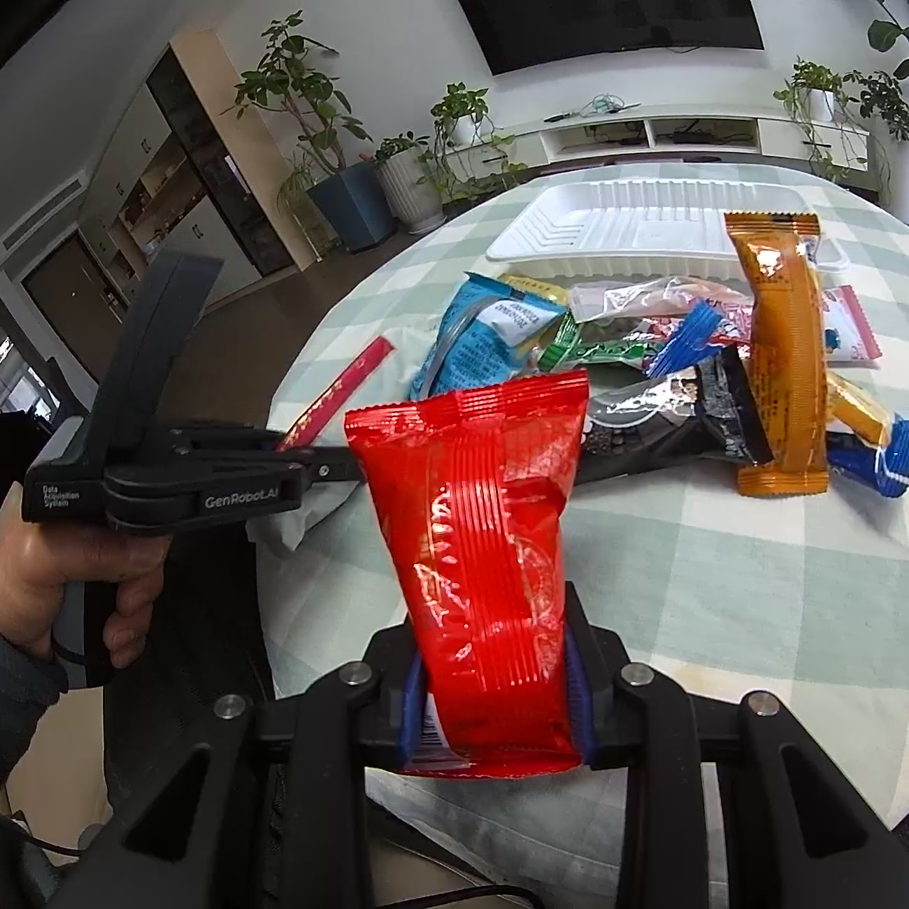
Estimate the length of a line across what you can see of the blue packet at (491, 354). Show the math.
Physical size ≈ 4.4 cm
Endpoints: (438, 329), (521, 369)
Size in pixels = sqrt((521 - 438)^2 + (369 - 329)^2) = 92 px
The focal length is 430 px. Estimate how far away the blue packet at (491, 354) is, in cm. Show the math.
Depth = focal length * physical size / size in pixels = 430 * 4.4 / 92 = 20.6 cm
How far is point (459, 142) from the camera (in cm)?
153.7
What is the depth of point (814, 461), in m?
0.129
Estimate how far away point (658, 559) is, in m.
0.143
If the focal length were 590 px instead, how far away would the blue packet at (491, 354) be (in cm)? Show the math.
Depth = focal length * physical size / size in pixels = 590 * 4.4 / 92 = 28.2 cm
